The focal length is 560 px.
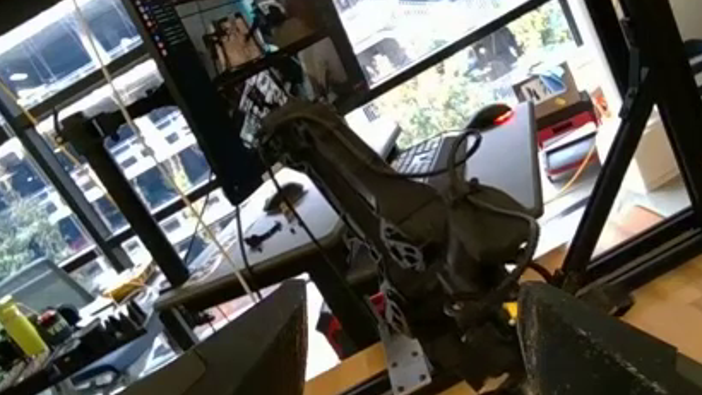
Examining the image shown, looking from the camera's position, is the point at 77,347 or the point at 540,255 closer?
the point at 540,255

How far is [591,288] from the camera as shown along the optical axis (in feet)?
2.20

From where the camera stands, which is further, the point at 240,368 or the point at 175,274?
the point at 175,274

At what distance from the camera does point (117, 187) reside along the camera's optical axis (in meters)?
1.12

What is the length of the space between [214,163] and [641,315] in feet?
2.03

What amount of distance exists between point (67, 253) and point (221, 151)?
315.1 cm

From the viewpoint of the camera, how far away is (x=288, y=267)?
1008mm

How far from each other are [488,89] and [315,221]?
270.5 centimetres

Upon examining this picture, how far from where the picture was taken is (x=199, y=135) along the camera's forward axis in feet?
2.78

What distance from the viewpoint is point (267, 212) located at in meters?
1.25

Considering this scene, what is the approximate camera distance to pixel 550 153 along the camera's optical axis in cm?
302.1

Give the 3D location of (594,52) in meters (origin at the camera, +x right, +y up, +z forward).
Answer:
(1.141, 0.680, 2.569)

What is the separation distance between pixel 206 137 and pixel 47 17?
9.663 feet

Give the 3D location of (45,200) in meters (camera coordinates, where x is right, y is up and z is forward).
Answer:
(-1.912, -0.022, 3.481)

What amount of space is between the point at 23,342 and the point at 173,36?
6.143 ft

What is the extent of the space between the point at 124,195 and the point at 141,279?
1.32 meters

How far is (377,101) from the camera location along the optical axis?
11.389ft

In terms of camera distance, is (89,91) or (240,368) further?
(89,91)

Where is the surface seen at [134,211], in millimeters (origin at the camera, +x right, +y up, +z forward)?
(-442, -28, 1136)

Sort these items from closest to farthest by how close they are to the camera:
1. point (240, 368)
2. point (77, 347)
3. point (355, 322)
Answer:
point (240, 368) → point (355, 322) → point (77, 347)

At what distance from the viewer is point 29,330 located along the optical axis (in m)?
2.19

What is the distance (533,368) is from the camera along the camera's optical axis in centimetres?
9.7

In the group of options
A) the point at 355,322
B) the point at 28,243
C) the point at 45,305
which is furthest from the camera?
the point at 28,243
